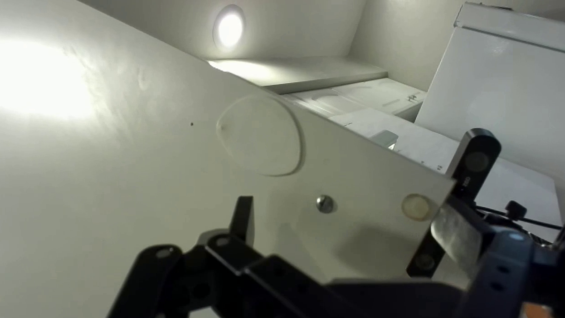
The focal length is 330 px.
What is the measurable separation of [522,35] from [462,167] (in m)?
1.171

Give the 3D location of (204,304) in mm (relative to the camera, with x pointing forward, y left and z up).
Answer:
(115, 27, -50)

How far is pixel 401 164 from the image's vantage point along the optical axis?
5.69 inches

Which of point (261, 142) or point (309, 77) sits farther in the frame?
point (309, 77)

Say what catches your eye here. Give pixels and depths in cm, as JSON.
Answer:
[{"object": "round bumper", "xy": [416, 207], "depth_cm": 14.3}]

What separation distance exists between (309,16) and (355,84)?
0.421 m

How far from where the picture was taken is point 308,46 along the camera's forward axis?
1831 millimetres

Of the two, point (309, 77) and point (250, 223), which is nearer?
point (250, 223)

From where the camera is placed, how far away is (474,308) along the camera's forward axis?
7.4 centimetres

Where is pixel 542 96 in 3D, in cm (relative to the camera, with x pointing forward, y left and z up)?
(117.6, -91.6, 21.9)

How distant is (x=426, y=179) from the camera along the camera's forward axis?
142mm

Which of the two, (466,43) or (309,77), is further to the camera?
(309,77)

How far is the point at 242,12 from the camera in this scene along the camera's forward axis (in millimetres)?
1397

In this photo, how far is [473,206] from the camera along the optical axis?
316 millimetres

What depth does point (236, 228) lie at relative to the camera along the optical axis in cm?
12.5

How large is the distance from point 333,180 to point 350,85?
5.390 feet

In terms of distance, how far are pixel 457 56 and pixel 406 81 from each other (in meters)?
0.737

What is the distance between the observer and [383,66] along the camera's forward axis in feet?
6.865
